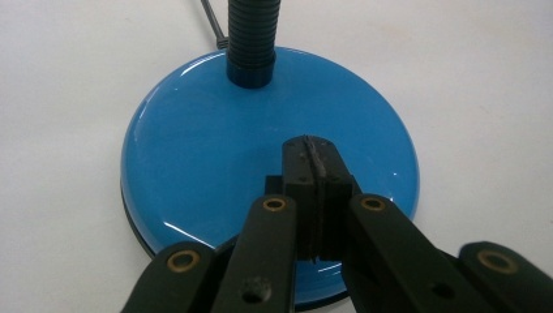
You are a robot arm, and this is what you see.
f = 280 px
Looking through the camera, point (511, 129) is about 18.7 centimeters away.
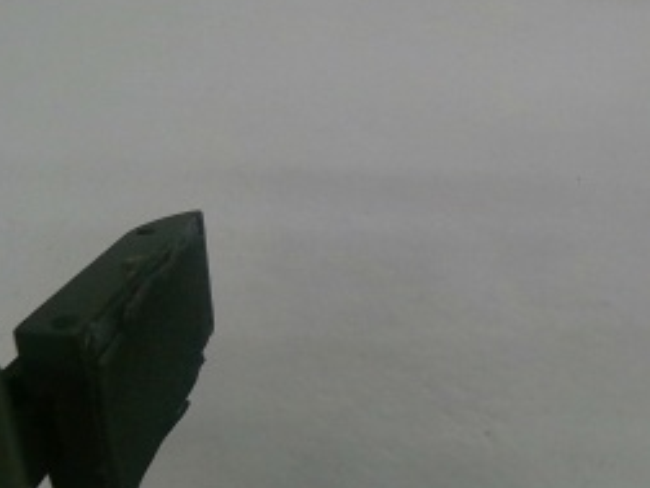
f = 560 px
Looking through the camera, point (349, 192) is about 17.2 centimeters away.
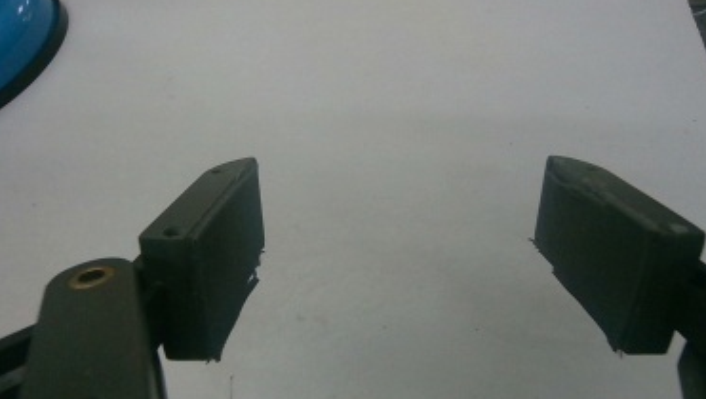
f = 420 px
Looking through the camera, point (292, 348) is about 13.7 centimeters away.
